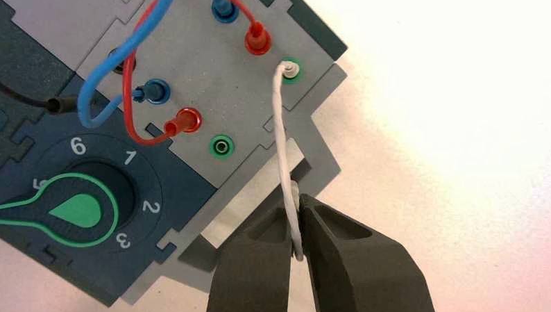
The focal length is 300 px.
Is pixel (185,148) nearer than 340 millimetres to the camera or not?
Yes.
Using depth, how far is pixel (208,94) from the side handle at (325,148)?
73 millimetres.
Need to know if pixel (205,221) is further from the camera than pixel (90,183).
Yes.
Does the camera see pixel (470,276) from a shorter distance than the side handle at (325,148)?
No.
